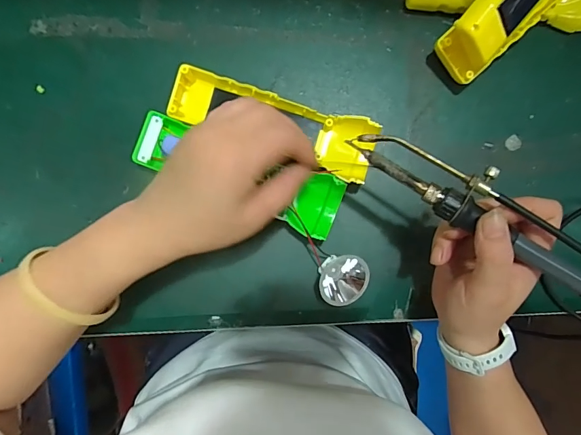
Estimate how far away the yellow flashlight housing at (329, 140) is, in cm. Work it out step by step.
Opposite edges: (168, 100), (367, 164)
True size: about 17.0 cm
Apparent size = sqrt((367 - 168)^2 + (164 - 100)^2) = 209 px
Focal length: about 390 px
Distance = focal length * true size / apparent size = 390 * 17.0 / 209 = 31.7 cm
